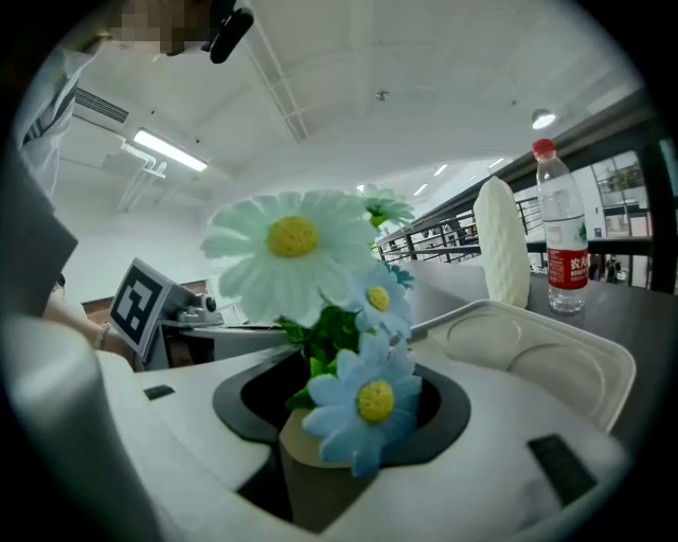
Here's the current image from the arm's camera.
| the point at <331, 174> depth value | 2817 mm. |
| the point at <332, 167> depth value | 2785 mm. |
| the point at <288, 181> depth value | 2891 mm. |
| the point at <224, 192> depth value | 3020 mm. |
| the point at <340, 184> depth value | 2858 mm. |
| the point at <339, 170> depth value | 2793 mm. |
